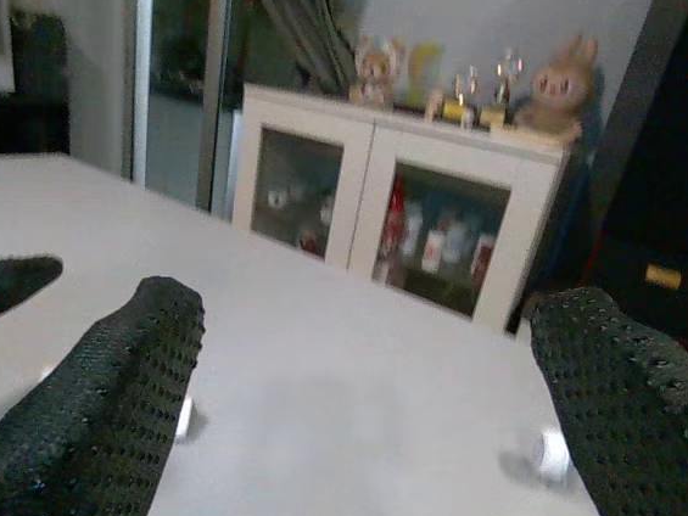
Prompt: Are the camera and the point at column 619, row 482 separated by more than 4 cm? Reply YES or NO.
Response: YES

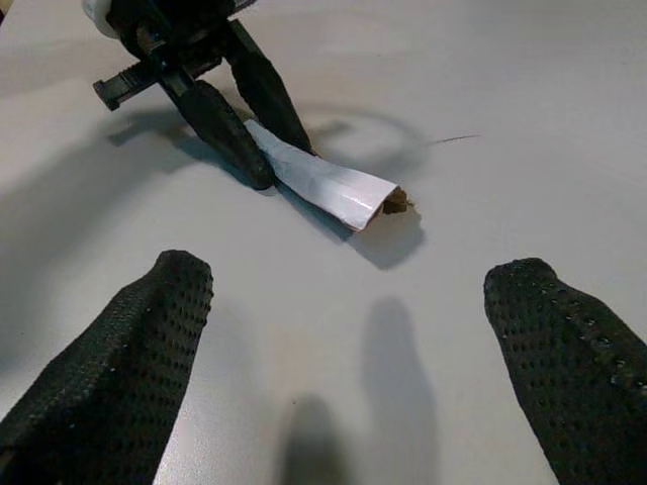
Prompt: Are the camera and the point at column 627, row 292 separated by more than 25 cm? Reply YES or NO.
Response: NO

